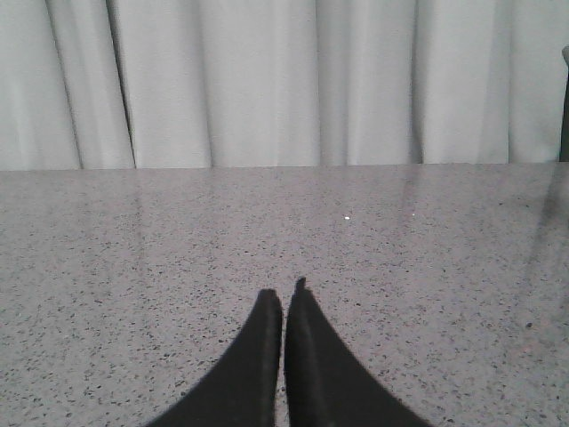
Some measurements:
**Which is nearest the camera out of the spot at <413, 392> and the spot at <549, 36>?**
The spot at <413, 392>.

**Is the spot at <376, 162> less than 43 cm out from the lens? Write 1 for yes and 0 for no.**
0

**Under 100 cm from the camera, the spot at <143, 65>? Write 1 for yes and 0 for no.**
1

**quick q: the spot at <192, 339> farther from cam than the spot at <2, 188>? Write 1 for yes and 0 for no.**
0

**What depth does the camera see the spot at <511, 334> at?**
27.4 cm.

